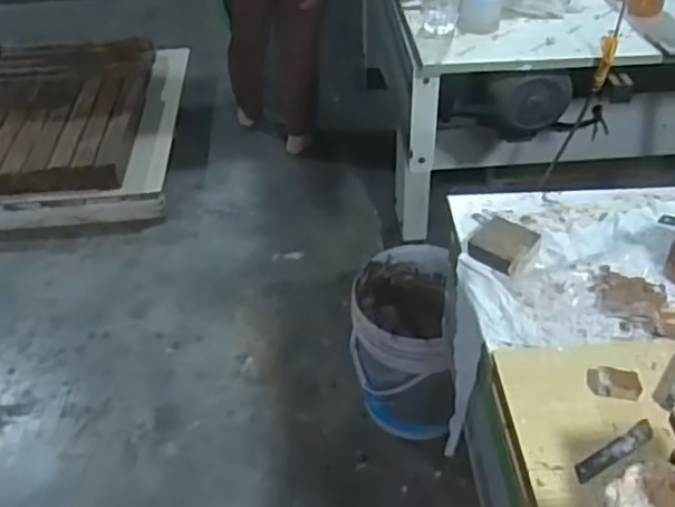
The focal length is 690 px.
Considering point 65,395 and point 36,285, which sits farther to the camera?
point 36,285

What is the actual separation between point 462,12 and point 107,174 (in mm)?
1252

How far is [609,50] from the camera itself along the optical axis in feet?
3.917

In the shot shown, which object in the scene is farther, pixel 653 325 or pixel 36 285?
pixel 36 285

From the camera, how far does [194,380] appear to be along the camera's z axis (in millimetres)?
1784

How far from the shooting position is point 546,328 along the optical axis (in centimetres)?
77.5

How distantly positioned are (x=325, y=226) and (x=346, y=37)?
2.996 ft

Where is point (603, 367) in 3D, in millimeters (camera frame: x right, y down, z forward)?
(265, 114, 694)

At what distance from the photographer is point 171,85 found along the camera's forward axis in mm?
2610

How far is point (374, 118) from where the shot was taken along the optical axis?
2.937 m

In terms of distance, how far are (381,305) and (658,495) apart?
3.899 ft

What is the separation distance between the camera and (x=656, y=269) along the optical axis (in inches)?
32.85

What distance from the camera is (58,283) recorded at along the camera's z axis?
2063 mm

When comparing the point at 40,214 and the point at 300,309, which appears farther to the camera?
the point at 40,214

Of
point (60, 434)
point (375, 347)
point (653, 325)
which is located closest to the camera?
point (653, 325)

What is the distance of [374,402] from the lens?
1.639 m

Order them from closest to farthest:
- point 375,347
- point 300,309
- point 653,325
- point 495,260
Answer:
point 653,325 → point 495,260 → point 375,347 → point 300,309

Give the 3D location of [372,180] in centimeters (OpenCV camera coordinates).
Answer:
(11.8, -24.9, 234.4)

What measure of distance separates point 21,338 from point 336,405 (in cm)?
89.3

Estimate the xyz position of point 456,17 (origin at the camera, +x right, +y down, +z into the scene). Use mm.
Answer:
(236, -466, 1347)

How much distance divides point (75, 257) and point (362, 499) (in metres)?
1.180

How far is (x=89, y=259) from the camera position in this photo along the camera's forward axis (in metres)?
2.135

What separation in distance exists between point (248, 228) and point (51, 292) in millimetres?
606
